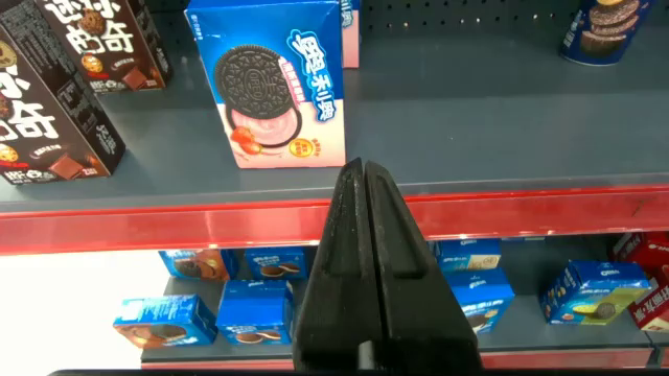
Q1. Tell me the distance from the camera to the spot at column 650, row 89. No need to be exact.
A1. 37 cm or so.

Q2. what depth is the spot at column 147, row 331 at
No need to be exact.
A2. Approximately 56 cm.

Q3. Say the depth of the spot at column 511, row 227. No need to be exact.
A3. Looks like 30 cm.

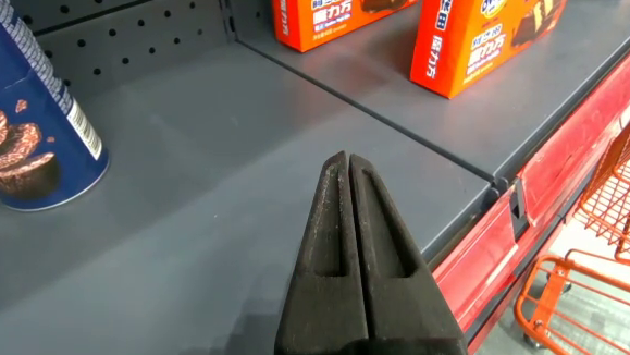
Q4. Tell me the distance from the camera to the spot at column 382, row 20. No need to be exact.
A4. 39 cm or so.

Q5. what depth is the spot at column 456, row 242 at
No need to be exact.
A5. Approximately 20 cm.

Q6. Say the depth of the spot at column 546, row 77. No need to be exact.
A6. Looks like 30 cm.

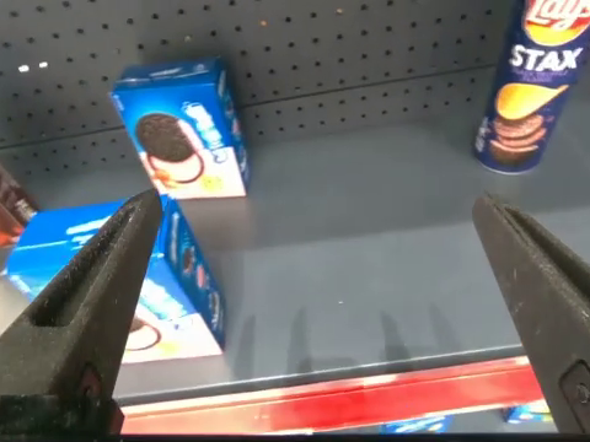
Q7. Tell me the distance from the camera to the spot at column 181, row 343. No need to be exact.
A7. 31 cm or so.

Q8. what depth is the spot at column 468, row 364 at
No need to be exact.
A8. Approximately 30 cm.

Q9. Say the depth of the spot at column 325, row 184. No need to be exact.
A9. Looks like 44 cm.

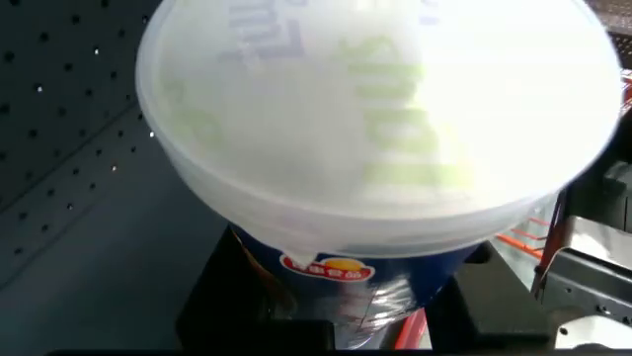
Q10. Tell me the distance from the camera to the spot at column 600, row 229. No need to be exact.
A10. 42 cm or so.

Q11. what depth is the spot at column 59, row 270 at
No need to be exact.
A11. Approximately 27 cm.

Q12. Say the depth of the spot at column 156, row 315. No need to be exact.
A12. Looks like 25 cm.

